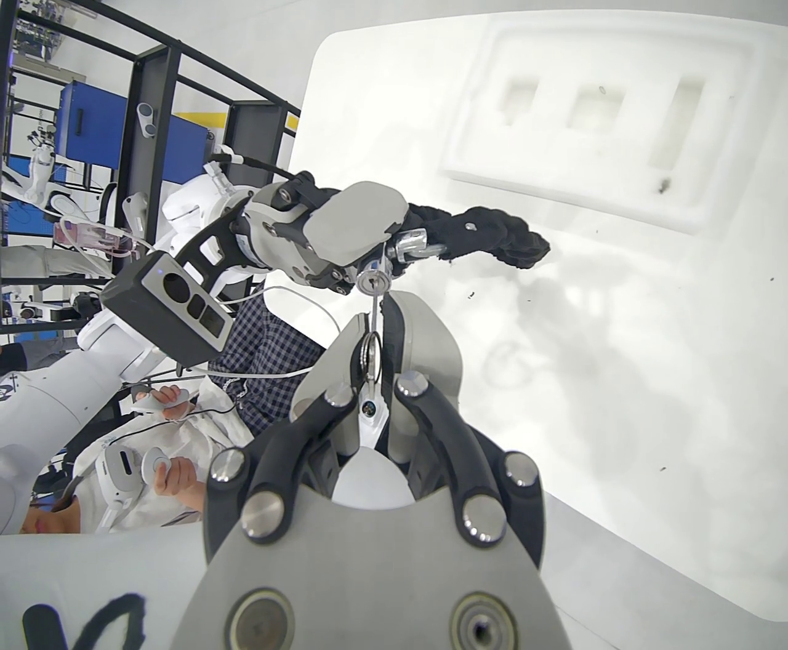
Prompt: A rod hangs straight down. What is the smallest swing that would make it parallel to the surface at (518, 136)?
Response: 89 deg

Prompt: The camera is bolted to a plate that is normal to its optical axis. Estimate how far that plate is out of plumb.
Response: 57 deg

